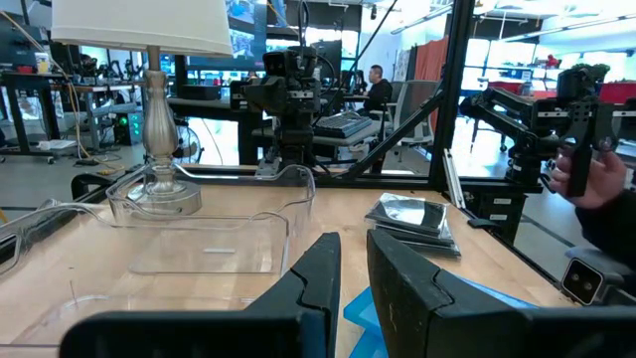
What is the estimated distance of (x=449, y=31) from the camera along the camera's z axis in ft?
2.306

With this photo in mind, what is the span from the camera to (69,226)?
0.509m

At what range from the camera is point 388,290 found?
0.082 metres

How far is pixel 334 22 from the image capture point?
457.3 centimetres

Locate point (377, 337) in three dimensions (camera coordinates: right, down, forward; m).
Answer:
(0.051, 0.140, 0.289)

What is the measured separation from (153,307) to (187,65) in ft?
3.637

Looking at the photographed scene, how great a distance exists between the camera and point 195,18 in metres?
0.468

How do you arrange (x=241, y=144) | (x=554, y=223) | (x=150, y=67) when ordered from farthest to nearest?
(x=554, y=223), (x=241, y=144), (x=150, y=67)

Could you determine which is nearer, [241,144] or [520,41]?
[241,144]

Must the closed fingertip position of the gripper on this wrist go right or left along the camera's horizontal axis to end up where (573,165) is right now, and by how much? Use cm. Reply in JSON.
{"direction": "right", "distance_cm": 33.4}

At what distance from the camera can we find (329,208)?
0.640 m

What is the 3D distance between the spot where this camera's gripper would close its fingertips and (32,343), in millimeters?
355

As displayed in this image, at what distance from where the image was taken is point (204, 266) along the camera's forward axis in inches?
16.89

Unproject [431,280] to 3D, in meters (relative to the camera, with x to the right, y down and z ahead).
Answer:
(0.024, 0.021, 0.069)

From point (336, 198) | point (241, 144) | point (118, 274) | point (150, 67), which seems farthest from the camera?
point (241, 144)

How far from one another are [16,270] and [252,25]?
147.2 centimetres

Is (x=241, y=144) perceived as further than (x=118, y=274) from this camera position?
Yes

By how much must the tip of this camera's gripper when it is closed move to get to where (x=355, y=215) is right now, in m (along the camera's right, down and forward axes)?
(0.055, 0.043, 0.503)

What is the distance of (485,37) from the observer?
4.551m

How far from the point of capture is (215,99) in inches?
49.07

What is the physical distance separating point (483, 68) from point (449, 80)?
14.615 feet

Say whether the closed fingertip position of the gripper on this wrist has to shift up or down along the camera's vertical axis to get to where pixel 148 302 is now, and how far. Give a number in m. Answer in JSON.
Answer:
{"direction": "down", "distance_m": 0.115}

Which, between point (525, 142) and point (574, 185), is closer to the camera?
point (574, 185)

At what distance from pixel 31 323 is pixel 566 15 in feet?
19.259

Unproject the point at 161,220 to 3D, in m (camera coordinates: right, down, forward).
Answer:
(-0.268, 0.064, 0.538)

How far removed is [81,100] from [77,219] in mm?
4275

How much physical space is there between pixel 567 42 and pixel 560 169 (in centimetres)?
523.0
